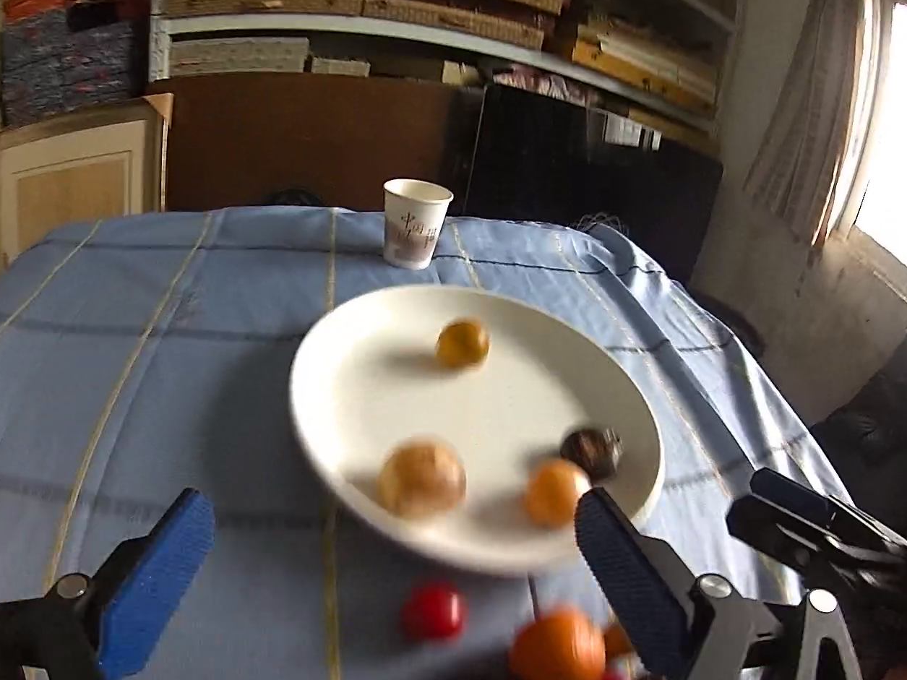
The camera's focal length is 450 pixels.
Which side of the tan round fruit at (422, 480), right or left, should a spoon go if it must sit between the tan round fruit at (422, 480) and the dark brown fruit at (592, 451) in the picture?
right

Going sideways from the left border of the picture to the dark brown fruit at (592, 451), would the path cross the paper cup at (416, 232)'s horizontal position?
yes

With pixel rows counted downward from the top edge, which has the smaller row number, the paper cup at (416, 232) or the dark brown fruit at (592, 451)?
the paper cup

